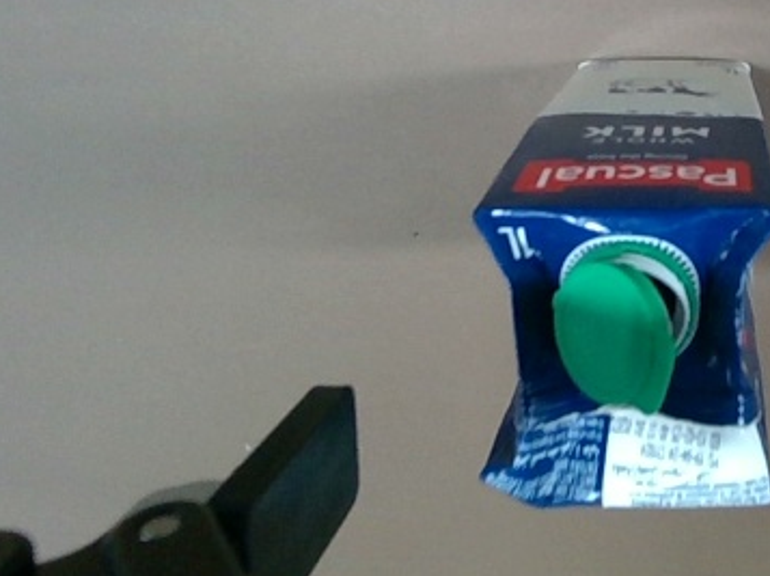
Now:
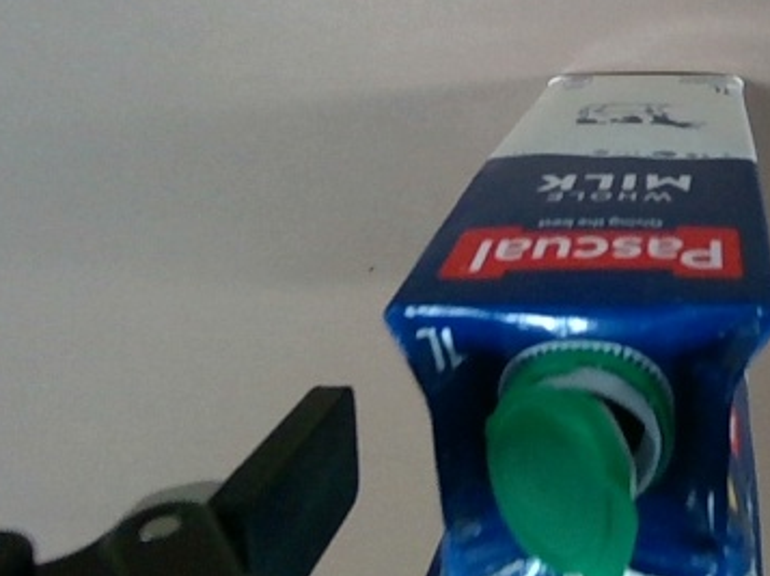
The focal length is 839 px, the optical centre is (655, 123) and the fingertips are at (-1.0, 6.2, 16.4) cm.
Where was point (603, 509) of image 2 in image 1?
[647, 352]
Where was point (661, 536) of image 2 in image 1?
[687, 390]
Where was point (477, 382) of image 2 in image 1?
[545, 269]
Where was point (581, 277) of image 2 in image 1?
[625, 191]
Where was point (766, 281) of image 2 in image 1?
out of view
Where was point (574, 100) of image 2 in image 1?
[605, 76]
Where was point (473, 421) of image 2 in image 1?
[542, 298]
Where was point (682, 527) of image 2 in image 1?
[704, 382]
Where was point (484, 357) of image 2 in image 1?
[550, 249]
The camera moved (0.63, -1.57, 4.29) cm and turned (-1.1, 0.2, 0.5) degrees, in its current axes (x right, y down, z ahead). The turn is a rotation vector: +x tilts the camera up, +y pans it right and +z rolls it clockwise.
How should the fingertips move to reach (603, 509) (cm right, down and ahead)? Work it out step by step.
Match in image 1: (647, 352)
Lens distortion: small
With the camera's turn undone = (647, 352) rotated by (1.1, -0.2, -0.5) degrees = (646, 335)
Shift in y = 335 - 509 = -174 px
Pixels from centre = 335 - 123 = 212 px
Depth = (focal length * move down - pixels from centre * move ahead) / shift = (839 * (-1.57) - 212 * 4.29) / (-174) = (-1317.23 - 909.48) / (-174) = -2226.71 / (-174) = 12.8 cm
Right of the camera = (x - centre x) * depth / focal length = (603 - 655) * 12.8 / 839 = -0.8 cm
Down from the camera = (y - centre y) * depth / focal length = (509 - 123) * 12.8 / 839 = 5.9 cm
Offset = (right, down, depth) - fingertips = (-0.8, 5.9, 12.8) - (-1.0, 6.2, 16.4) = (0.2, -0.3, -3.6) cm
Would the fingertips close on that exact spot? maybe
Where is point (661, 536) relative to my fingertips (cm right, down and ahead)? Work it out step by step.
Match in image 1: (687, 390)
Lens distortion: small
With the camera's turn undone = (687, 390) rotated by (1.1, -0.2, -0.5) degrees = (686, 372)
Shift in y = 372 - 536 = -164 px
Pixels from centre = 372 - 123 = 249 px
Depth = (focal length * move down - pixels from centre * move ahead) / shift = (839 * (-1.57) - 249 * 4.29) / (-164) = (-1317.23 - 1068.21) / (-164) = -2385.44 / (-164) = 14.5 cm
Right of the camera = (x - centre x) * depth / focal length = (661 - 655) * 14.5 / 839 = 0.1 cm
Down from the camera = (y - centre y) * depth / focal length = (536 - 123) * 14.5 / 839 = 7.1 cm
Offset = (right, down, depth) - fingertips = (0.1, 7.1, 14.5) - (-1.0, 6.2, 16.4) = (1.1, 0.9, -1.9) cm
Would the fingertips close on that exact spot? yes
